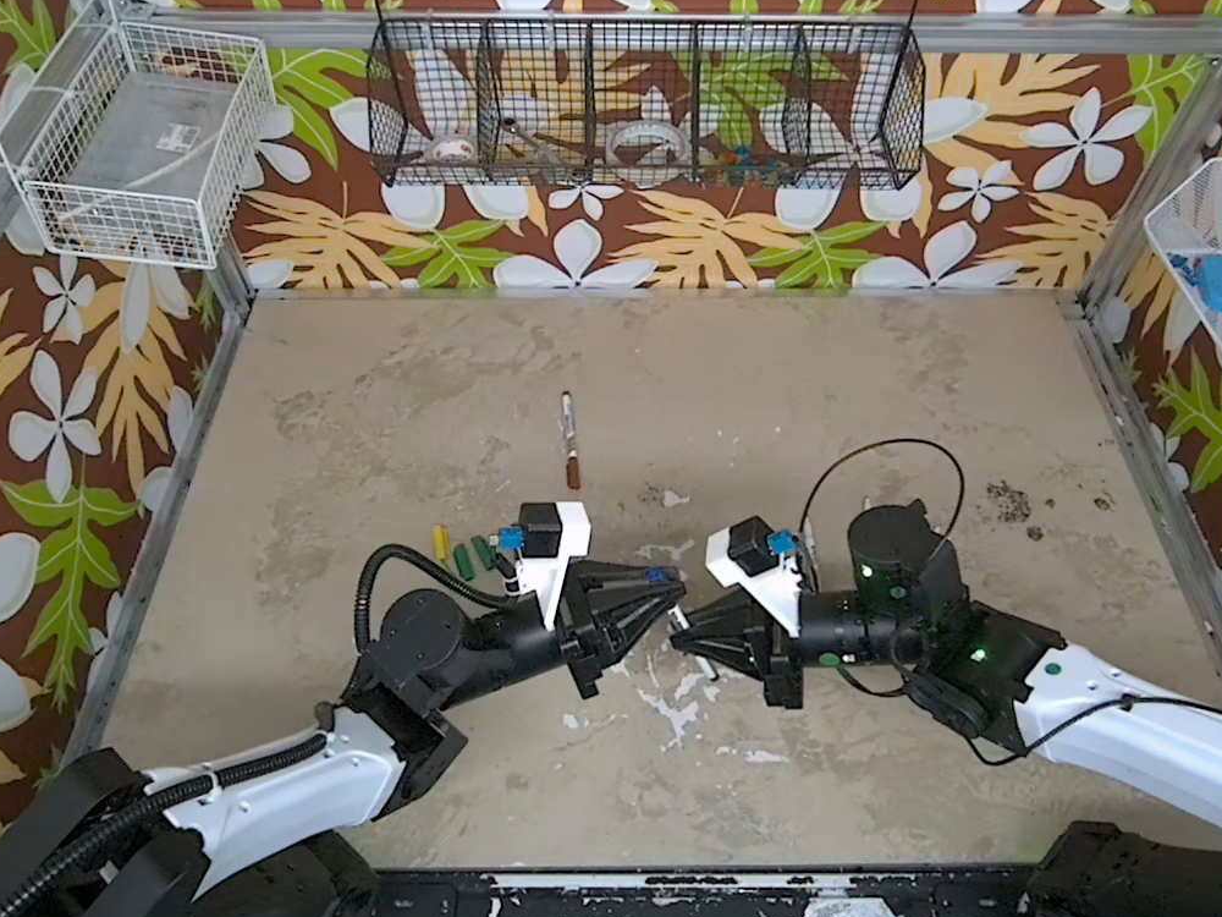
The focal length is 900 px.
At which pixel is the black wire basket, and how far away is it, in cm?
(593, 84), 98.3 cm
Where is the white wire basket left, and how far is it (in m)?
(142, 146), 0.869 m
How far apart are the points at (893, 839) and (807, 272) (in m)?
0.713
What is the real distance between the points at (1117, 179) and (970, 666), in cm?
78.6
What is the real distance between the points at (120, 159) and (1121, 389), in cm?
120.9
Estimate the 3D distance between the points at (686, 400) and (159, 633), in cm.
63.6
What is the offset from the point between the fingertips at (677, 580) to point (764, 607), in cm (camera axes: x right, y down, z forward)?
6.0, 0.9, -4.7
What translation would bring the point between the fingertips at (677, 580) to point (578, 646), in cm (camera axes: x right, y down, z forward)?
-7.4, 3.3, -6.4
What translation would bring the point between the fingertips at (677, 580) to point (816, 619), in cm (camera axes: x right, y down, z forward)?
10.2, 2.3, -3.0
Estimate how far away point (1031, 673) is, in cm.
57.9
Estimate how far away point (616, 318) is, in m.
1.207
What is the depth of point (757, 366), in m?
1.161
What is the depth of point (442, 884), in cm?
77.6
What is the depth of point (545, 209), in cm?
115.7
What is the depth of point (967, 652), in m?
0.614
